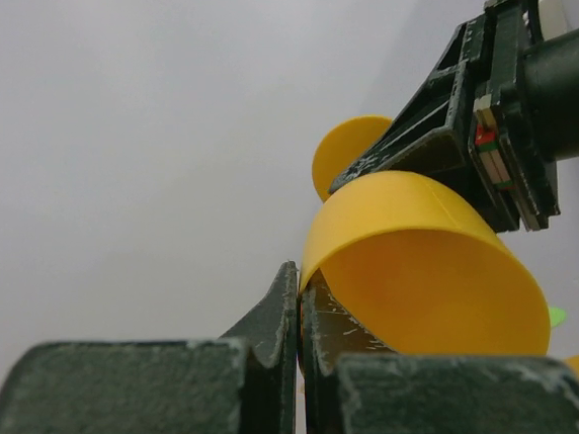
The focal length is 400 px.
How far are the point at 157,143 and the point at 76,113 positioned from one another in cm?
11.6

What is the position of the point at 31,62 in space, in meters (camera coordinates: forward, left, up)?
(0.555, 0.357, 0.215)

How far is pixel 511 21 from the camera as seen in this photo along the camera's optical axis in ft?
0.618

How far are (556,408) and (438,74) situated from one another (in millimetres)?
207

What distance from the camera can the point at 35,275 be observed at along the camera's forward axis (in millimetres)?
534

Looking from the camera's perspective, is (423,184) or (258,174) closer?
(423,184)

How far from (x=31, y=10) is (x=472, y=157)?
2.107ft

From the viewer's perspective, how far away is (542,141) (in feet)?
0.572

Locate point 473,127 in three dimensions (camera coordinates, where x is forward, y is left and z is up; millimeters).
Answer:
(172, -81, 39)

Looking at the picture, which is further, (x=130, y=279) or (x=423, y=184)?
(x=130, y=279)

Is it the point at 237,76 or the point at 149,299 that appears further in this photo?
the point at 237,76

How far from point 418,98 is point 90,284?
0.500 m

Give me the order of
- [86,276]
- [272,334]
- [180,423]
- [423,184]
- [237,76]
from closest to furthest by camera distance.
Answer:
1. [180,423]
2. [272,334]
3. [423,184]
4. [86,276]
5. [237,76]

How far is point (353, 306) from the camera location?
178mm

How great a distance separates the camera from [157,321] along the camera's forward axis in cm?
54.9

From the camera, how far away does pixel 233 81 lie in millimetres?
589

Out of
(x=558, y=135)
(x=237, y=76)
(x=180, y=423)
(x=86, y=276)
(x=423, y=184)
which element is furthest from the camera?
(x=237, y=76)

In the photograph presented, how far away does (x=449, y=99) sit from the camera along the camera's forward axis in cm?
18.2

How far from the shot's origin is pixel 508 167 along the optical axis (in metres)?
0.169

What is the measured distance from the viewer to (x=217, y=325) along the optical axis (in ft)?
1.831

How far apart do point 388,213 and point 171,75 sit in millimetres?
537

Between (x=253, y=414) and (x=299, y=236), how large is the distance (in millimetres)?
540

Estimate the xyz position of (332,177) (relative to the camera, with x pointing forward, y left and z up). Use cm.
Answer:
(27.0, -2.9, 2.7)
